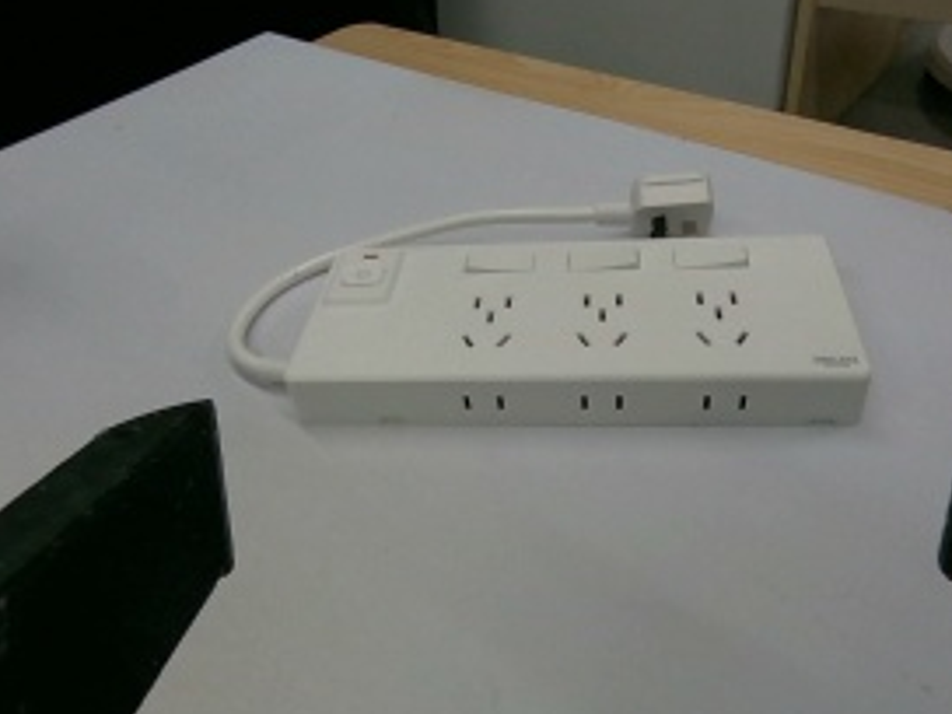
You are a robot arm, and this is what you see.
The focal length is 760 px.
Placing a thin print of this photo face up on a lightbox and looking down, which side would the white plug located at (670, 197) appear on: left or right?
[A] right
[B] left
-> [A] right
If you push the power strip toward the centre of the photo, on which side of it are you, right or left?
[A] right
[B] left
-> [A] right
If the power strip were pushed directly away from the centre of the photo, which way would it move in the image, right or left?
[A] left
[B] right
-> [B] right
